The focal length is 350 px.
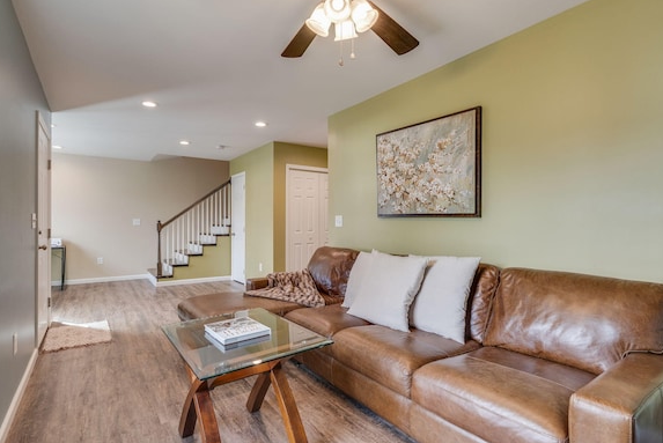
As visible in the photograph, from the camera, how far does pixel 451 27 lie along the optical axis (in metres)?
2.23

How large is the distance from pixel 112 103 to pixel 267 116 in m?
1.57

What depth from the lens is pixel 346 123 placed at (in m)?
3.83

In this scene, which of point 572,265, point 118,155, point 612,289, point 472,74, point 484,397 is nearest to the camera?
point 484,397

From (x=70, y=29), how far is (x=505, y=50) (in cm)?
286

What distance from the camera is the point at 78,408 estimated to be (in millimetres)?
2083

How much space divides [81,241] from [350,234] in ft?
17.2

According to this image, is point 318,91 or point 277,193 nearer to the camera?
point 318,91

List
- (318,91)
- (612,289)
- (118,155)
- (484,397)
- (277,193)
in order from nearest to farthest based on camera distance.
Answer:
1. (484,397)
2. (612,289)
3. (318,91)
4. (277,193)
5. (118,155)

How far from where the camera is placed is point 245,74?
2.86 m

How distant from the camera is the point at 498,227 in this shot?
2457mm

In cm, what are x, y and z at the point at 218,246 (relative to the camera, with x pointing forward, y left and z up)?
(658, 219, -49)

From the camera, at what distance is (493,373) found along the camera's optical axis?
62.6 inches

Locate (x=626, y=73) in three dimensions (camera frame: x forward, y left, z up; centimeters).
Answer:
(190, -158, 79)

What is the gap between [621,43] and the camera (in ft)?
6.29

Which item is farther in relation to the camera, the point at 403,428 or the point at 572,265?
the point at 572,265

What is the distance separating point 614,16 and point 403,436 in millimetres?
2560

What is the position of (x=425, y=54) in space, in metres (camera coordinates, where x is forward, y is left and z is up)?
(2.60, -0.69, 1.24)

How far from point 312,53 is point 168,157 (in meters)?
5.29

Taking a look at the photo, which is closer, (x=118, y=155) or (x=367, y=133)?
(x=367, y=133)

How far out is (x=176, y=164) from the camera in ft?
22.9

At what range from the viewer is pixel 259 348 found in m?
1.77

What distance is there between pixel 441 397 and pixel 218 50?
256cm
